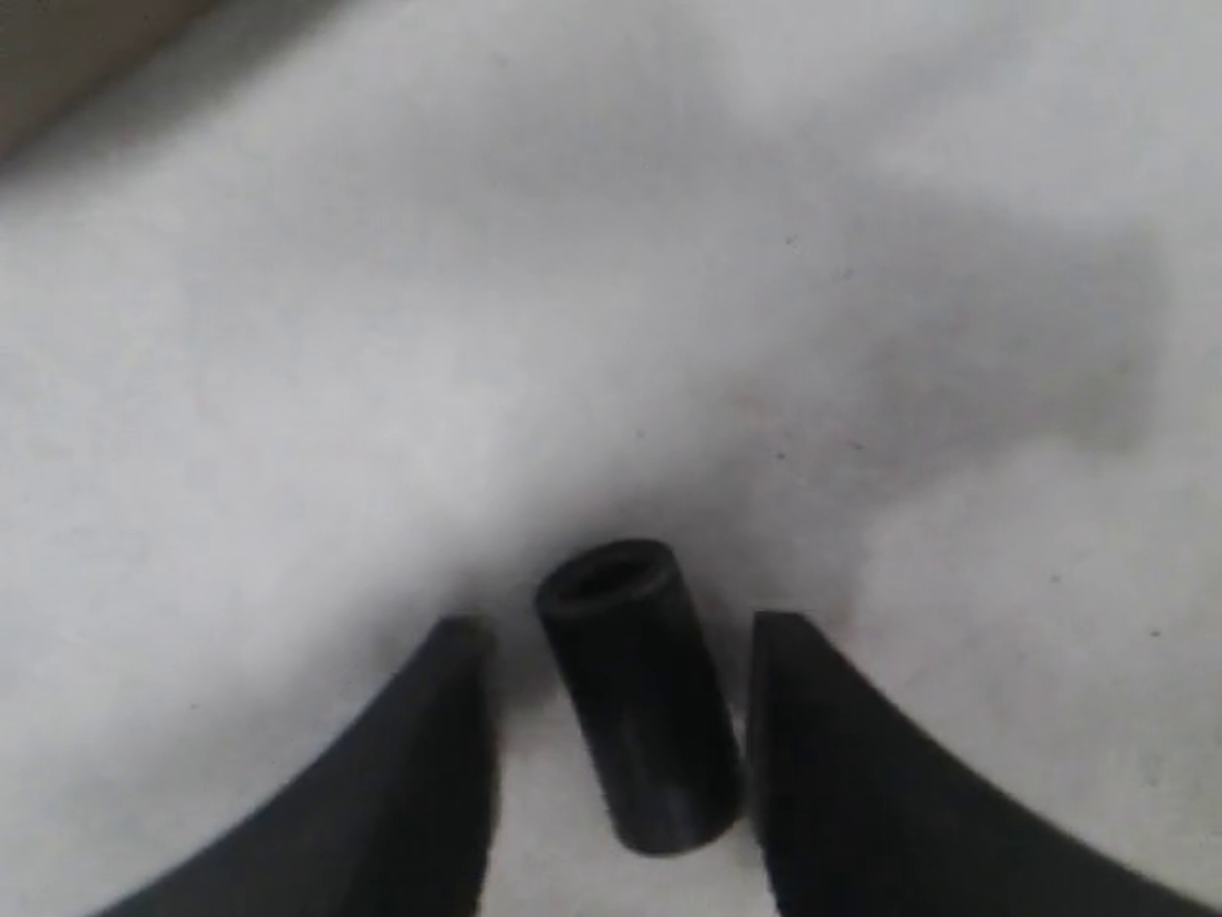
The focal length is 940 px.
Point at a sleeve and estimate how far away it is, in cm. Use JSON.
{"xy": [638, 721], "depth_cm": 10.8}
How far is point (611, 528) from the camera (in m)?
0.118
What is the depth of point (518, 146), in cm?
10.7
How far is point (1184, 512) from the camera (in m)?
0.132
